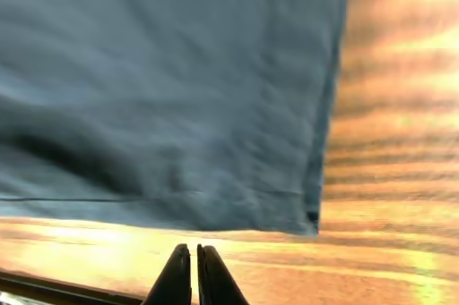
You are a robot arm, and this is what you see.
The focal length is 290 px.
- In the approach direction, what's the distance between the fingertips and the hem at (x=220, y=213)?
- around 19 mm
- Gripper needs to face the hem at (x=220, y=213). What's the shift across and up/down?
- right 8 mm, then up 4 mm
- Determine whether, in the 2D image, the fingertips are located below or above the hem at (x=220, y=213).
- below
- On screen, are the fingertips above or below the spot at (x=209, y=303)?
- above
